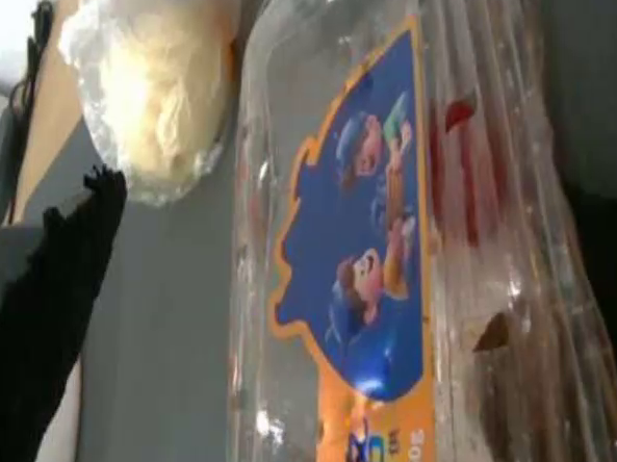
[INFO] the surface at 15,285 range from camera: 8.1 cm
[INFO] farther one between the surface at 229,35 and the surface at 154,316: the surface at 154,316
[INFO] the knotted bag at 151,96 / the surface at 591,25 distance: 18.7 cm
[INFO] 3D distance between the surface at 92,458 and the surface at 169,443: 9.4 cm
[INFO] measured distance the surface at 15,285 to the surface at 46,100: 65.5 cm
